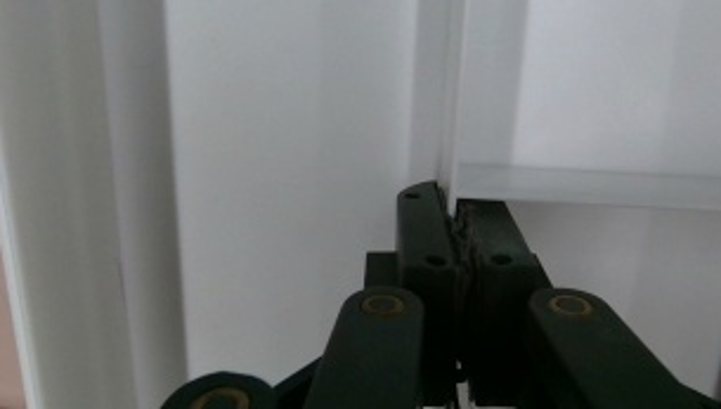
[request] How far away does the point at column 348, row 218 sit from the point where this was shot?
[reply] Approximately 16.8cm.
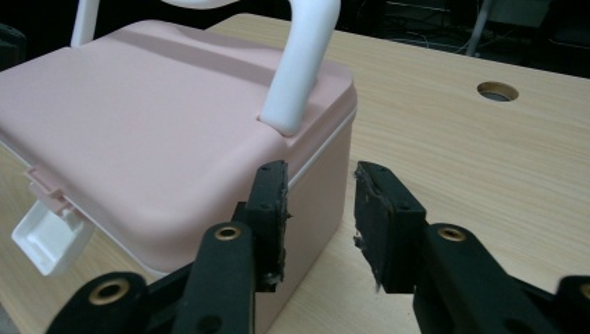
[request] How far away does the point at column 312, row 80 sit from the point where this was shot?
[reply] Approximately 14.1cm.
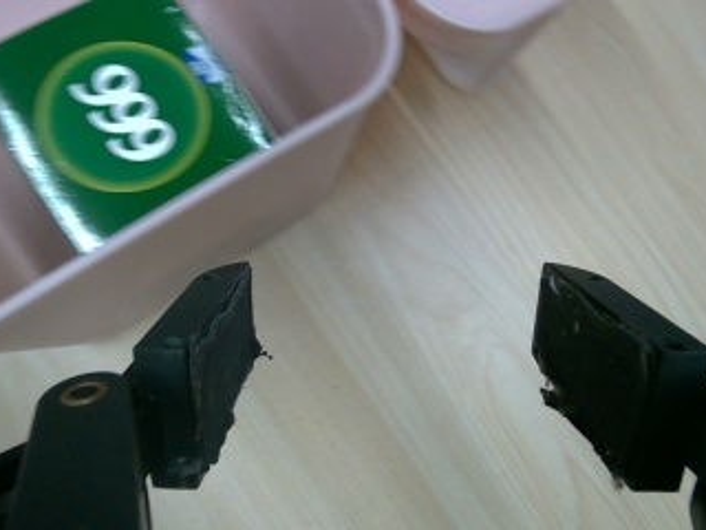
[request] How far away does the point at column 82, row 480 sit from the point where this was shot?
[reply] Approximately 5.1cm.
